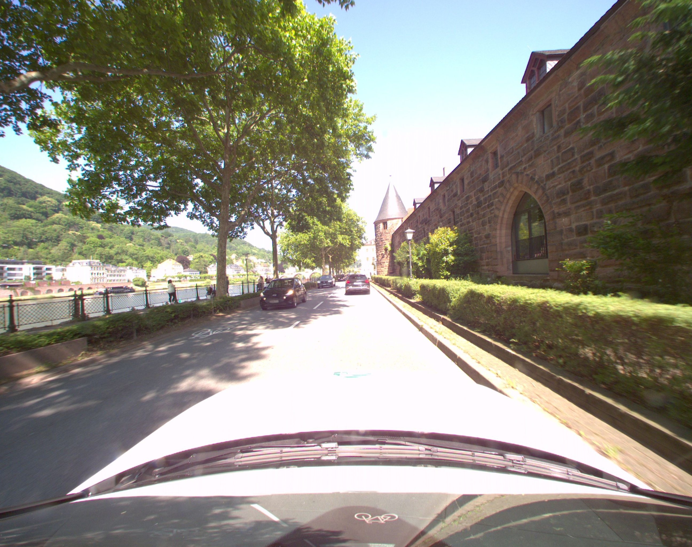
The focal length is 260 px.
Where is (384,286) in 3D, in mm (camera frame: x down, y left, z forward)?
(1192, -2855, 21781)

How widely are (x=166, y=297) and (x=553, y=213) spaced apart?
22.0 metres

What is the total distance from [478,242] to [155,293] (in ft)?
69.1

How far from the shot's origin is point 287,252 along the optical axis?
193 feet

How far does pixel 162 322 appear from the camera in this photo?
796cm

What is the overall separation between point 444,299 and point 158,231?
22388mm

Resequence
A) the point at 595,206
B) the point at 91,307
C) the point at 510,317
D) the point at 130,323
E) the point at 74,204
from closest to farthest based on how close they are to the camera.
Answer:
the point at 510,317, the point at 130,323, the point at 595,206, the point at 91,307, the point at 74,204

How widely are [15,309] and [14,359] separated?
7282mm

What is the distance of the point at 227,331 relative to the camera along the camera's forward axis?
776cm

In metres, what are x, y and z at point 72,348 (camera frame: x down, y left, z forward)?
(1.60, 5.93, 5.51)

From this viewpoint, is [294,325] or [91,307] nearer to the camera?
[294,325]

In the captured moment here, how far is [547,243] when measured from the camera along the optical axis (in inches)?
433

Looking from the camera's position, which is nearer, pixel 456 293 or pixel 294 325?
pixel 456 293

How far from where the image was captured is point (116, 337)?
6584 mm

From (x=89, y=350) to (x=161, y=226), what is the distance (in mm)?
17897

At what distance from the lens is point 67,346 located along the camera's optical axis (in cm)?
543

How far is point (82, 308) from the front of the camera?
37.1ft

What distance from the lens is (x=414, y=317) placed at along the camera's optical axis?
7.84 metres

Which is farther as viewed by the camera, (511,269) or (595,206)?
(511,269)

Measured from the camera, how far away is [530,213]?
12875mm

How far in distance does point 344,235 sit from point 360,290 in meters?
34.6

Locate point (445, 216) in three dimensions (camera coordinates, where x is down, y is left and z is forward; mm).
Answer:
(-4780, -8258, 22593)

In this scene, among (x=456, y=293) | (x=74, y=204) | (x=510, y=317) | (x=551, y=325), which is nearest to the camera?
(x=551, y=325)
